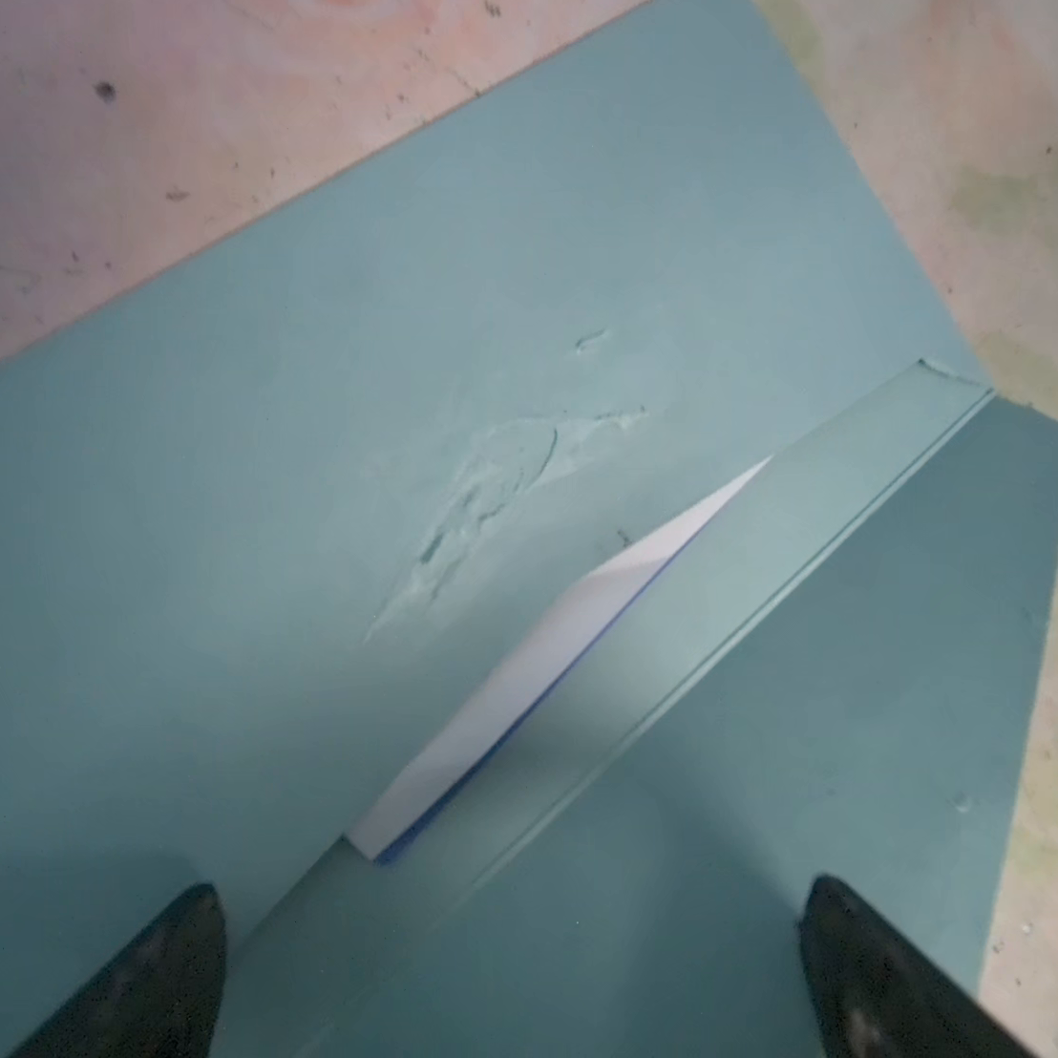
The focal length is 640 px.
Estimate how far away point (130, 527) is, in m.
0.11
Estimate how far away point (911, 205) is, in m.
0.15
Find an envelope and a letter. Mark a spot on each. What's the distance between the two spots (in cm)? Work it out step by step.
Envelope: pixel (211, 410), depth: about 11.1 cm
Letter: pixel (560, 645), depth: about 12.0 cm
Difference in the image plane: about 7.3 cm
Depth difference = 12.0 - 11.1 = 0.9 cm
Straight-line distance = sqrt(difference in the image plane^2 + depth difference^2) = sqrt(7.3^2 + 0.9^2) = 7.4 cm
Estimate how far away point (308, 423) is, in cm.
11.4
